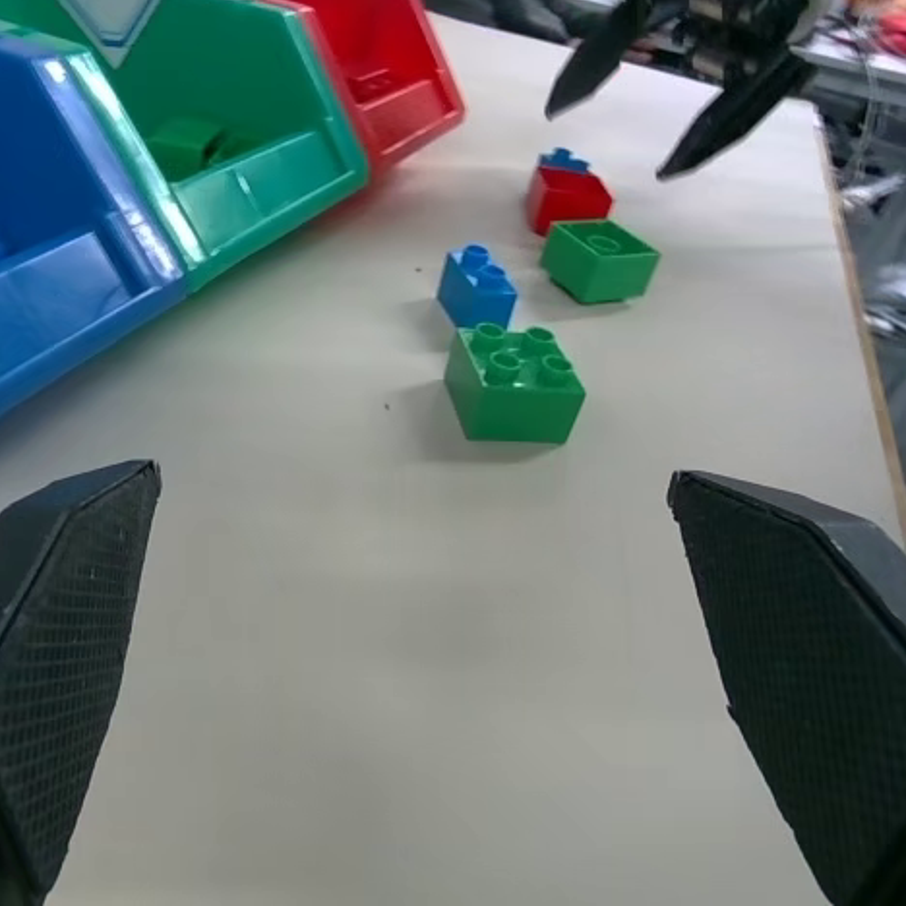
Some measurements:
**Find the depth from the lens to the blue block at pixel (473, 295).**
26.3 centimetres

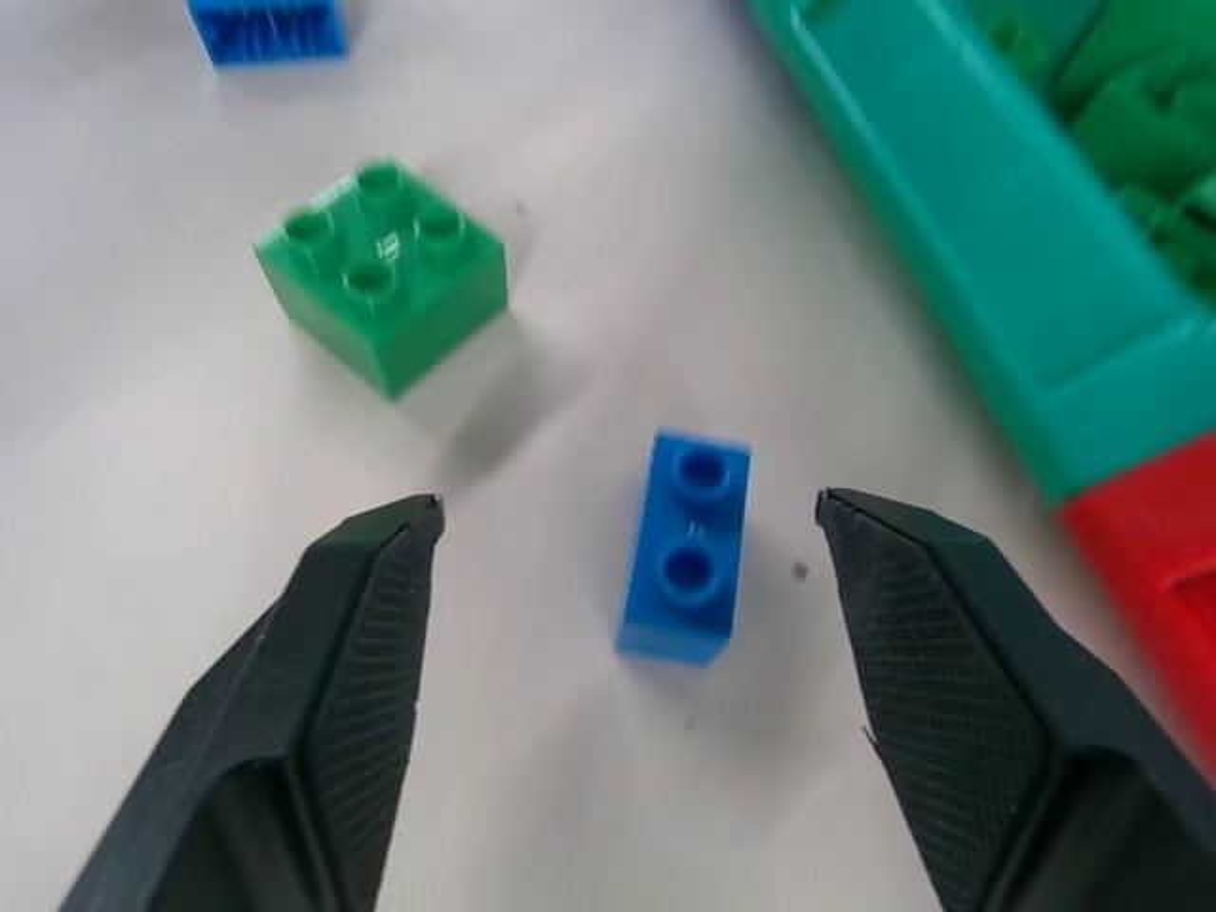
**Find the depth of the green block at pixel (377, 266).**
13.2 centimetres

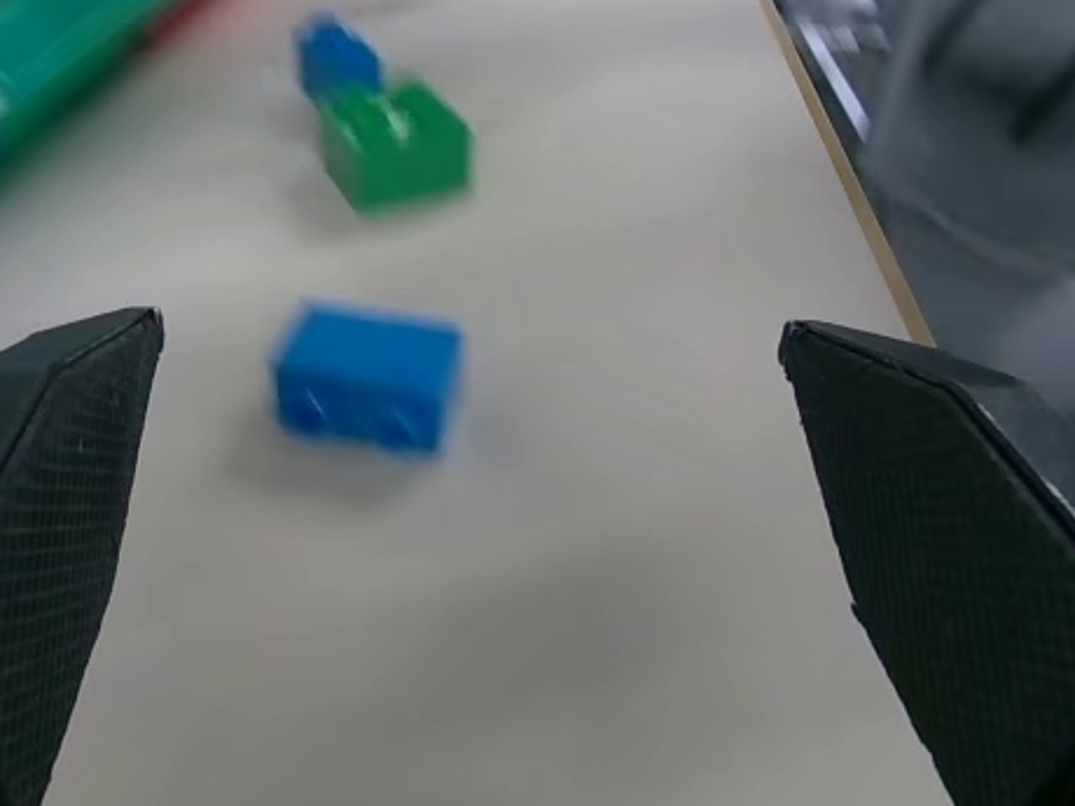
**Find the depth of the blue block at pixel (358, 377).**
16.2 centimetres

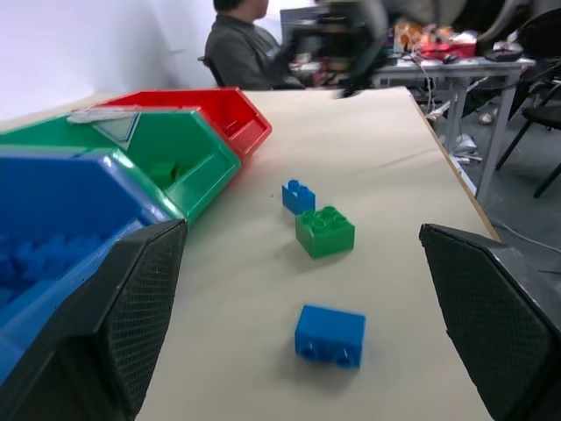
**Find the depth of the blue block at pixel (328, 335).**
16.0 centimetres

